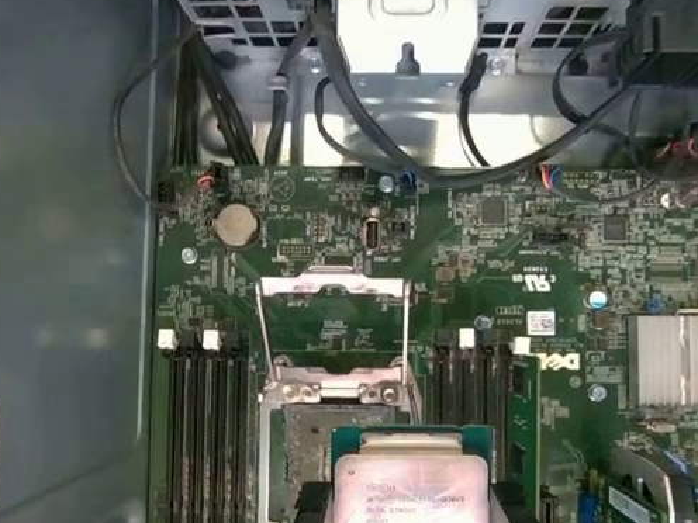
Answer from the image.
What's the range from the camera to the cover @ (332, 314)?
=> Roughly 26.6 cm from the viewpoint.
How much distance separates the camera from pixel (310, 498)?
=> Pixel (310, 498) sits about 14.0 cm away.
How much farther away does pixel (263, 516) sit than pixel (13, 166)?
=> It's 8.3 cm deeper.
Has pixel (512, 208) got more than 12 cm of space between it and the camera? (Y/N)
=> Y.
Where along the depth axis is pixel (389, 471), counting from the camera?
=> 15.3 cm or so.
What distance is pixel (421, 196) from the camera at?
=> 26.9 cm.
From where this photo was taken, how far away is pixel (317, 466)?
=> It's 25.4 cm away.
